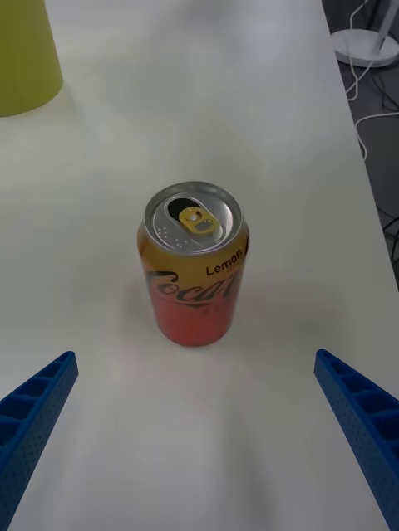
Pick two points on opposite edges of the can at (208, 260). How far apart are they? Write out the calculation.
Physical span ~ 6.1 cm
Endpoints: (145, 275), (247, 251)
Apparent span = sqrt((247 - 145)**2 + (275 - 251)**2) = 105 px
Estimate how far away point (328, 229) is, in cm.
33.4
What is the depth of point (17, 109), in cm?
45.1
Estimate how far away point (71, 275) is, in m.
0.302
